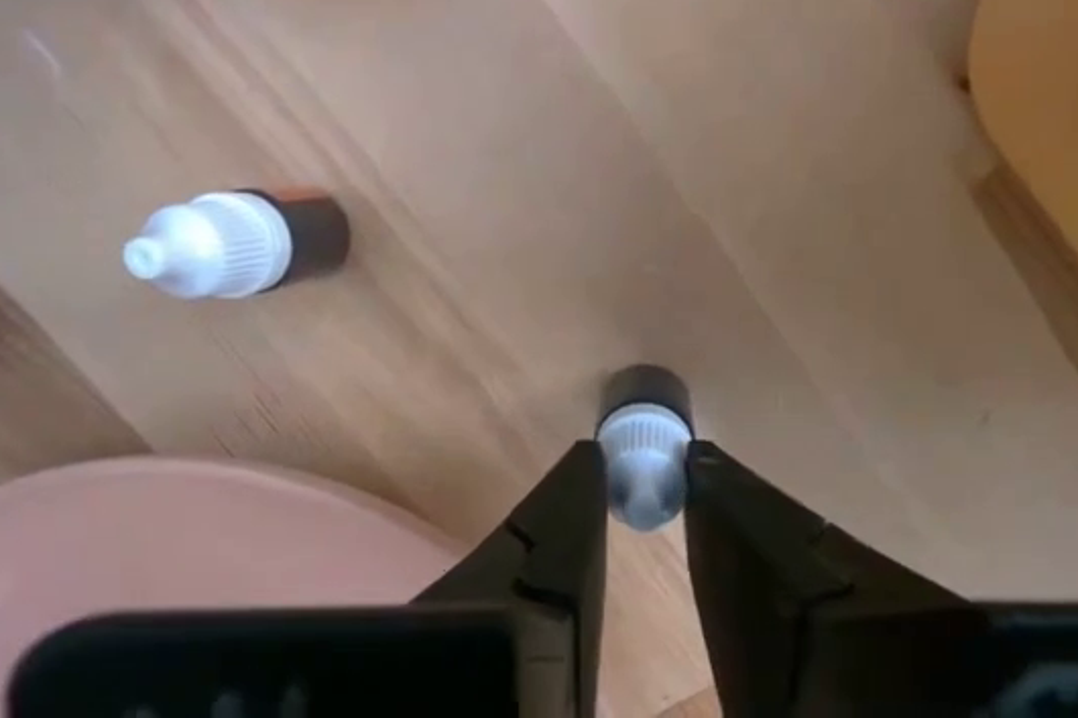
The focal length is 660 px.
Question: What's the minimum gripper opening that fits around the small bottle at (243, 241), in cm?
Answer: 1.8 cm.

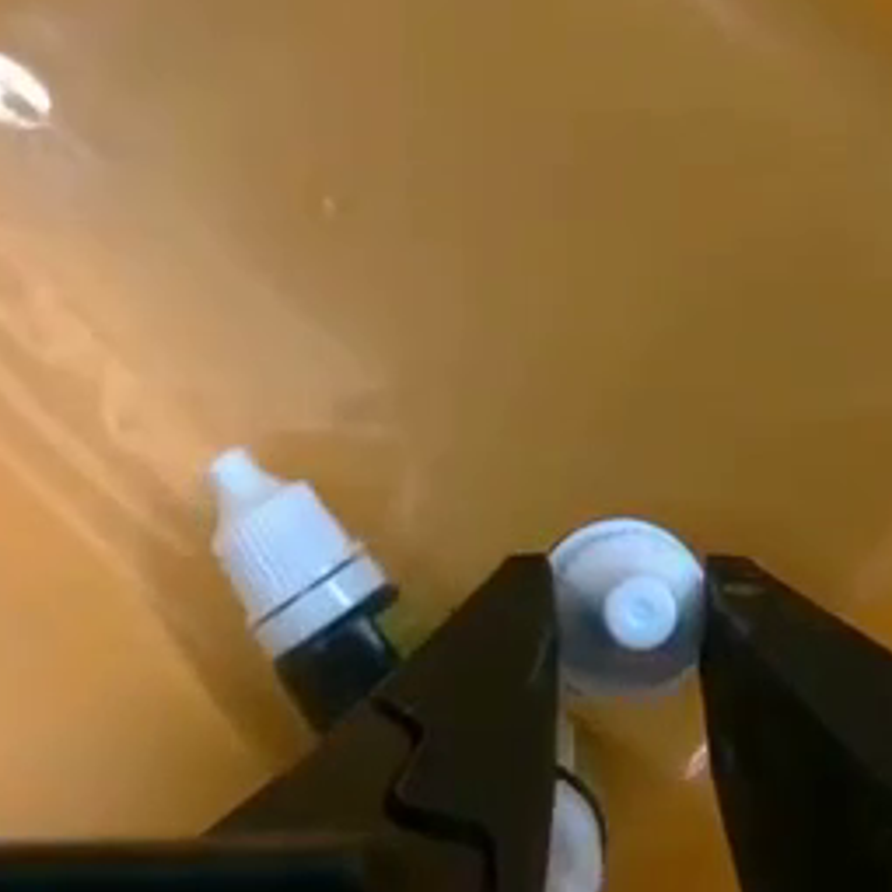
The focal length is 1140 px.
Question: What's the minimum gripper opening that fits around the white cap at (306, 575), in cm?
Answer: 1.5 cm.

